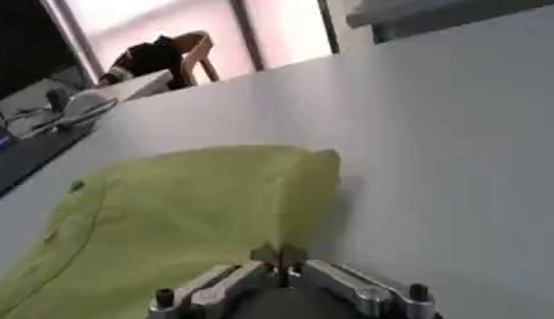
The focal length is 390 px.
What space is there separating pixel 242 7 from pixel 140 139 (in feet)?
4.919

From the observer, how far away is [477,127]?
0.950ft

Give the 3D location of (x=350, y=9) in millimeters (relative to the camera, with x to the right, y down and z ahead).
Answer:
(216, -436, 1146)

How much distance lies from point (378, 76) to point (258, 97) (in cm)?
16.9

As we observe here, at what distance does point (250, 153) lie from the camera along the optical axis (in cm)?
32.2

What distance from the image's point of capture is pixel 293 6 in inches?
69.71

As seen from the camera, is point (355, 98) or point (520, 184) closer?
point (520, 184)

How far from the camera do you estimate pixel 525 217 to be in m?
0.203

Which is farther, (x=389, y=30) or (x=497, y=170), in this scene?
(x=389, y=30)

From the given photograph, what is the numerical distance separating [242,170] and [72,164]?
39.0cm

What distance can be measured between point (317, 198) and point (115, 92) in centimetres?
89.8

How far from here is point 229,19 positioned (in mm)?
1984

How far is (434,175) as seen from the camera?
260mm

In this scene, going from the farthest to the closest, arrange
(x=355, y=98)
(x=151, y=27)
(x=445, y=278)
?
1. (x=151, y=27)
2. (x=355, y=98)
3. (x=445, y=278)

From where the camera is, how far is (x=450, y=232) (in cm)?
21.1

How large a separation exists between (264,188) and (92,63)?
270.0 cm

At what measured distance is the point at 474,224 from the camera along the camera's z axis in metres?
0.211

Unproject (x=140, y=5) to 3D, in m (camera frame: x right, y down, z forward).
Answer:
(-0.775, -0.870, 2.189)

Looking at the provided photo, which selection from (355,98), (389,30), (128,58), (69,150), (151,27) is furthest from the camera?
(151,27)

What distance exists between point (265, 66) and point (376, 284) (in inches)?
76.80

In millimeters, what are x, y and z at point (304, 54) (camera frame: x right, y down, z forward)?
(130, -505, 1878)

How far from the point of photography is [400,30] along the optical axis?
54.82 inches

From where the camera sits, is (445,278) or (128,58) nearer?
(445,278)
